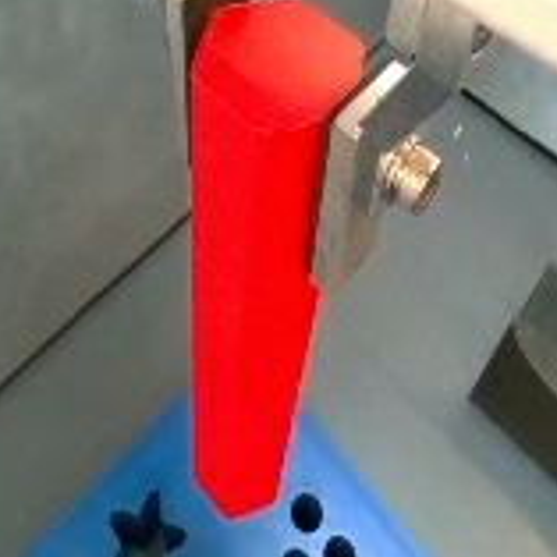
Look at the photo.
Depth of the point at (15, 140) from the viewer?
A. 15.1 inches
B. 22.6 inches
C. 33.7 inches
A
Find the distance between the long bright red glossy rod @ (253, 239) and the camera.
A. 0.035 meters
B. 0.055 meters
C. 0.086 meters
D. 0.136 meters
D
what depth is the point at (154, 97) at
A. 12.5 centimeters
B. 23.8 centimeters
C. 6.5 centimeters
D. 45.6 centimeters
D
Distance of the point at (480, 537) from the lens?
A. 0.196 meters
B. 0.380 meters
B
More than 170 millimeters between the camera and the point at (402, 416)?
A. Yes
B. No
A
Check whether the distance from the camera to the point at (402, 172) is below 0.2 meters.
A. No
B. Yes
B
